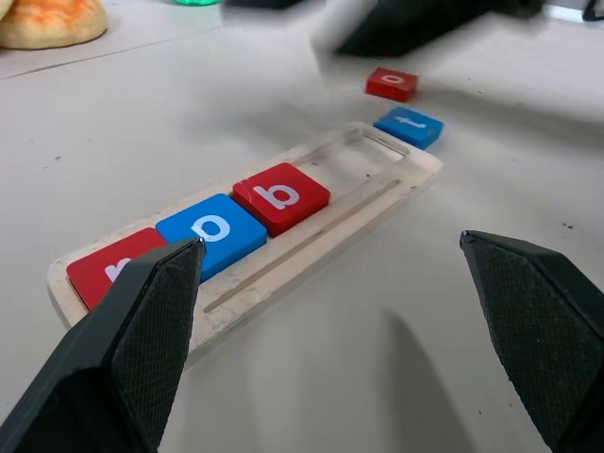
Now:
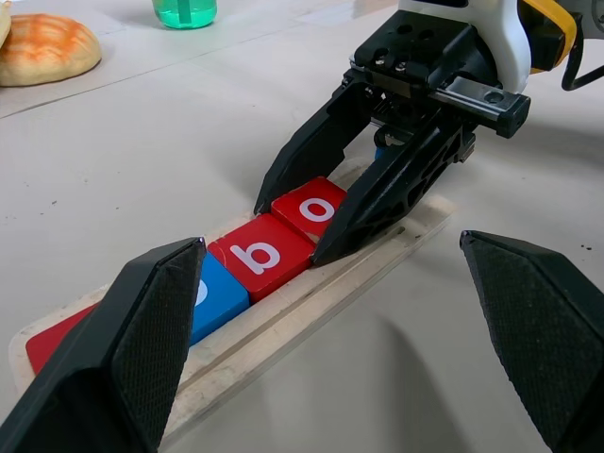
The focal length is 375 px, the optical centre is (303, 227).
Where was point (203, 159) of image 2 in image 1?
[215, 120]
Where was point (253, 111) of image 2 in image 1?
[260, 81]
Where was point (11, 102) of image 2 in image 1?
[19, 63]
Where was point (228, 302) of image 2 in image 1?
[251, 234]
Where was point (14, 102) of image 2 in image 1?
[22, 63]
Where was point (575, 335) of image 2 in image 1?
on the gripper
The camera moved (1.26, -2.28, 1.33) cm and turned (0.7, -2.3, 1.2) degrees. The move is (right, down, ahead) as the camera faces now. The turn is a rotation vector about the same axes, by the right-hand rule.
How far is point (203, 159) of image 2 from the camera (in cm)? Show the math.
Same point in image 1: (215, 120)
Lens distortion: small
Corrected for the turn = (215, 120) rotated by (-0.7, 2.3, -1.2) degrees = (229, 128)
Shift in y = 128 - 159 = -31 px
Pixels from centre = 128 - 227 = -99 px
Depth = (focal length * move down - pixels from centre * move ahead) / shift = (375 * (-2.28) - (-99) * 1.33) / (-31) = (-855 - (-131.67)) / (-31) = -723.33 / (-31) = 23.3 cm
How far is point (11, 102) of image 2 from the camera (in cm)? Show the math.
Same point in image 1: (19, 63)
Lens distortion: too large to triangulate
Estimated depth ≈ 28.1 cm
